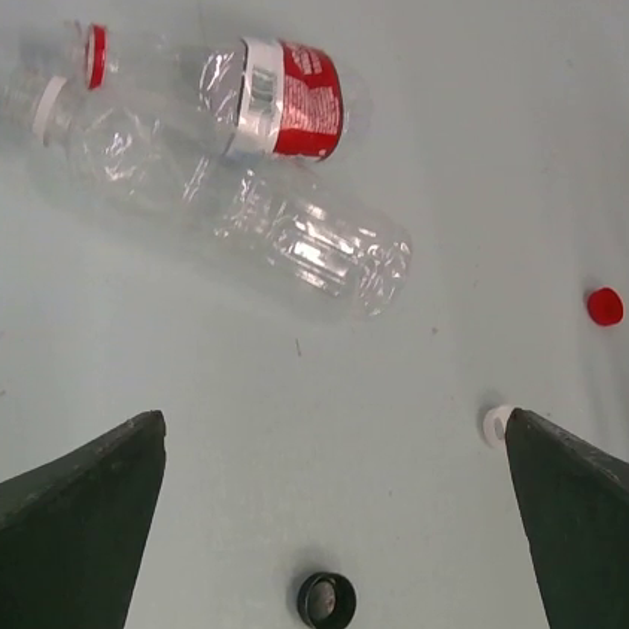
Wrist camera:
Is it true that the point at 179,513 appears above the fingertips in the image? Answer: No.
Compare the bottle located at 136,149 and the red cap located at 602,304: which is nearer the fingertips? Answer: The bottle.
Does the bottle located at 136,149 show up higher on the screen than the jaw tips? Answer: Yes.
